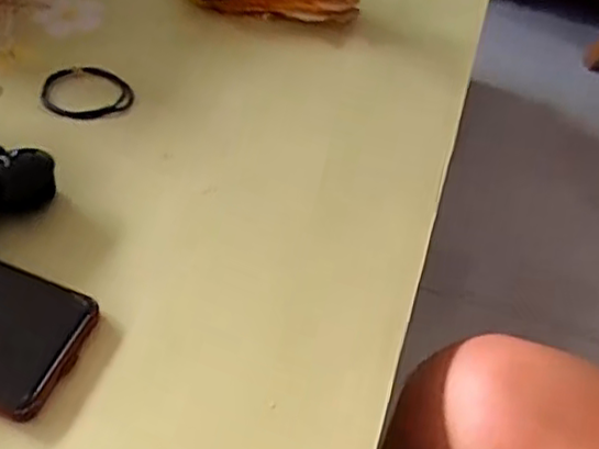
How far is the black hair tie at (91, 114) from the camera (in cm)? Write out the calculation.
Endpoints: (40, 93), (134, 94)
Actual size: about 6.8 cm
Size in the image = sqrt((134 - 40)^2 + (94 - 93)^2) = 94 px
Focal length: about 730 px
Depth = focal length * actual size / size in the image = 730 * 6.8 / 94 = 52.8 cm
